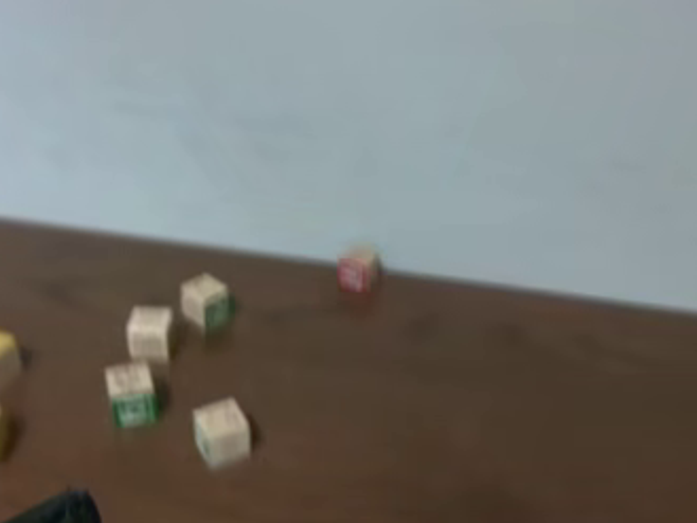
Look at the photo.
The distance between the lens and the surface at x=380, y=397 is fifty-six centimetres.
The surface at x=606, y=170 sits sixty-three centimetres from the camera.
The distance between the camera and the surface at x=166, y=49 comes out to sixty-four centimetres.
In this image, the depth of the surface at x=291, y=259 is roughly seventy-two centimetres.
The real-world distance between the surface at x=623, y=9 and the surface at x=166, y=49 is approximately forty centimetres.
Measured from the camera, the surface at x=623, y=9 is fifty-six centimetres away.
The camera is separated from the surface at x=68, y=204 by seventy-three centimetres.
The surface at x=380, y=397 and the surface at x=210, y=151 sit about twenty-nine centimetres from each other.
